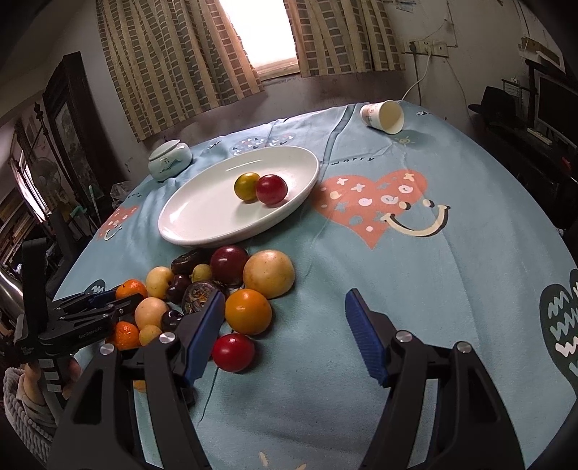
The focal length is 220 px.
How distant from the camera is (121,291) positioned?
211 millimetres

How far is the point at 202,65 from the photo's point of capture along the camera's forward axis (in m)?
0.74

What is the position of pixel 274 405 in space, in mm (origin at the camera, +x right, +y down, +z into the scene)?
(-9, 119, 123)

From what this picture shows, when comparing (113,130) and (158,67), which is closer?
(158,67)

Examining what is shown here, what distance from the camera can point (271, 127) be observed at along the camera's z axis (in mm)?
564

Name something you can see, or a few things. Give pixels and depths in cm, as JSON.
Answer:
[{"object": "red fruit", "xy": [233, 351], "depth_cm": 14.1}, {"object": "plate", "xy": [202, 217], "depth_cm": 32.2}, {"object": "orange fruit", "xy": [248, 312], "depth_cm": 15.7}]

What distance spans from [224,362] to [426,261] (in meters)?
0.19

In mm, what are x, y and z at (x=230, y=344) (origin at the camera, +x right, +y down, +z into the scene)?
(-40, 78, 143)

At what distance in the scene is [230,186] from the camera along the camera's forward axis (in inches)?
14.85

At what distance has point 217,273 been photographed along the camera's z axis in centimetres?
20.5

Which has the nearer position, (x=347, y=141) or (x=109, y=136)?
(x=347, y=141)

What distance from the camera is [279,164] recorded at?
37.5 centimetres

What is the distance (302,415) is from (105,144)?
191.7 cm

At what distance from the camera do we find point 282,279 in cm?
18.4

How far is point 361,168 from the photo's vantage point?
1.016 ft

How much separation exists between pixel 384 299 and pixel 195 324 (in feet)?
0.46

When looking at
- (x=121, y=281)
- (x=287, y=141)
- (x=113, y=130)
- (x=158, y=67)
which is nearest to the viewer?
(x=121, y=281)

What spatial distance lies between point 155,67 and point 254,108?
677 millimetres
